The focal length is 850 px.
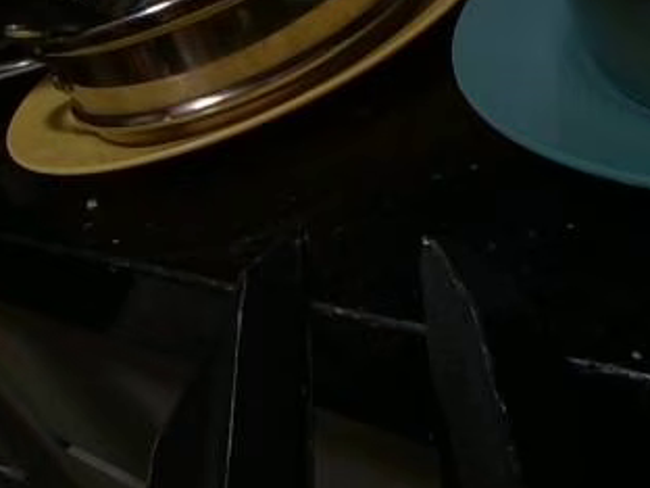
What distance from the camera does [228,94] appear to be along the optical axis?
0.898 feet

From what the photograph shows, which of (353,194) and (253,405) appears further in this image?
(353,194)

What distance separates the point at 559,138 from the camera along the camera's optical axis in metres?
0.185

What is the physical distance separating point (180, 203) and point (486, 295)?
0.190 meters

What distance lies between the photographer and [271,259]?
0.099 meters

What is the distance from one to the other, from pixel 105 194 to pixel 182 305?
0.244ft

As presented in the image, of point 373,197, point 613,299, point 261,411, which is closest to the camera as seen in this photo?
point 261,411

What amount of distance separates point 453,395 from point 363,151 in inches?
6.75

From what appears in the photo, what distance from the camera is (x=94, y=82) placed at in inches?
11.24

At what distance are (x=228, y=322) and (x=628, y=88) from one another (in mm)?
147

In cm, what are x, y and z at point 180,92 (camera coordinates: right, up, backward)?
(-4.9, 5.1, -27.6)

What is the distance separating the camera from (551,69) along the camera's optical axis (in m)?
0.213

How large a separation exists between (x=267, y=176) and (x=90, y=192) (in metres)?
0.079

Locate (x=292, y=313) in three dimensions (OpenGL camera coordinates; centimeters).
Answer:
(-0.3, -0.7, -8.9)

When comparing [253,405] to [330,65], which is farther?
[330,65]

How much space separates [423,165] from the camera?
0.233 m

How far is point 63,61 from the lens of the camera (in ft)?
0.930

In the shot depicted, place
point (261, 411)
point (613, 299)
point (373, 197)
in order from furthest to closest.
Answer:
point (373, 197) > point (613, 299) > point (261, 411)

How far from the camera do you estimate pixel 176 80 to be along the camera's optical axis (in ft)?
0.899

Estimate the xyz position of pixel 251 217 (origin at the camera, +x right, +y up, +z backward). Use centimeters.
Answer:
(-2.2, 0.8, -24.5)

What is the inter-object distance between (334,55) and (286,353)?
20.5 centimetres

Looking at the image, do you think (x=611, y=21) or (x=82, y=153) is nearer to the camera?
(x=611, y=21)

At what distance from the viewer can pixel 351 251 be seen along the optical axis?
216 mm
